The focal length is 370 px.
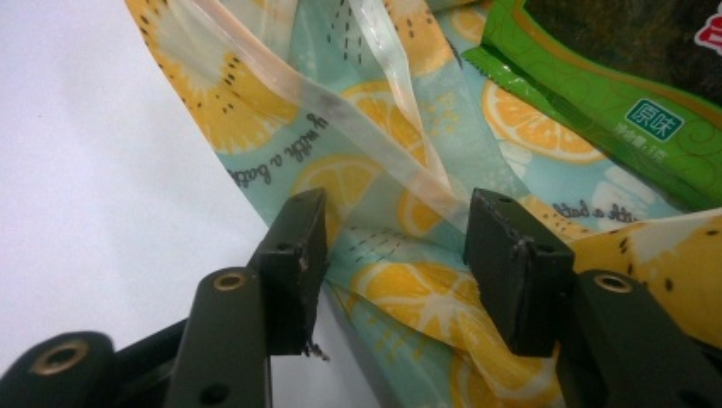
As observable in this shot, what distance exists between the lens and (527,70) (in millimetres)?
136

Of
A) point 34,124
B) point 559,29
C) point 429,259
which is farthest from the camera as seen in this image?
point 34,124

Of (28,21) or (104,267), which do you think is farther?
(28,21)

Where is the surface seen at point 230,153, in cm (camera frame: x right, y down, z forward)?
(-3.5, -1.4, 10.1)

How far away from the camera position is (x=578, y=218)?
11.5cm

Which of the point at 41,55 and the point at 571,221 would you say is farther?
the point at 41,55

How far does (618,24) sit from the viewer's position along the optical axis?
103 millimetres

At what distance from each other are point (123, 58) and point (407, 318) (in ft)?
0.546

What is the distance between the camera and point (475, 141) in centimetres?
11.1

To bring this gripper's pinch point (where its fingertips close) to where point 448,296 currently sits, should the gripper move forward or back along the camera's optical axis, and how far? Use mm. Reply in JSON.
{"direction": "back", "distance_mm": 27}

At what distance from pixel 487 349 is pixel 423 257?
1.05 inches

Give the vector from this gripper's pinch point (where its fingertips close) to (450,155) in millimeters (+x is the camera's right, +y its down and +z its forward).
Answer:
(19, -21, 1)

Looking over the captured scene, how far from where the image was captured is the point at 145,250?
116mm

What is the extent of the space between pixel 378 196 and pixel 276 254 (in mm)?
41

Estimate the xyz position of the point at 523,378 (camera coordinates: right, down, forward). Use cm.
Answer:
(3.3, 3.5, 7.3)

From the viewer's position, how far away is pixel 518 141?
131 mm

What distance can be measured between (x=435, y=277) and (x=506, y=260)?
0.067ft

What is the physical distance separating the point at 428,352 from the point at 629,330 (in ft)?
0.159

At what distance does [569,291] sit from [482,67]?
0.110 meters

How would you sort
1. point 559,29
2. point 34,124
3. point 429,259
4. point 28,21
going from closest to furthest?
point 429,259, point 559,29, point 34,124, point 28,21

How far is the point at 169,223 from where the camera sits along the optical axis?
0.397ft

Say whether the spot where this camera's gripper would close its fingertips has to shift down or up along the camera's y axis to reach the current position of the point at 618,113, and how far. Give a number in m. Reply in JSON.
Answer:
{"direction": "up", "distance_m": 0.035}

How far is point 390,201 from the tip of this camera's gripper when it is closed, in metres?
0.012

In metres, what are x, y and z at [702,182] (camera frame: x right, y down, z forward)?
(0.097, -0.006, 0.104)

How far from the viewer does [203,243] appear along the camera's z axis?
0.117m

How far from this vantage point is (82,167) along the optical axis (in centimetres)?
13.3

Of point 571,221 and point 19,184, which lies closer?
point 571,221
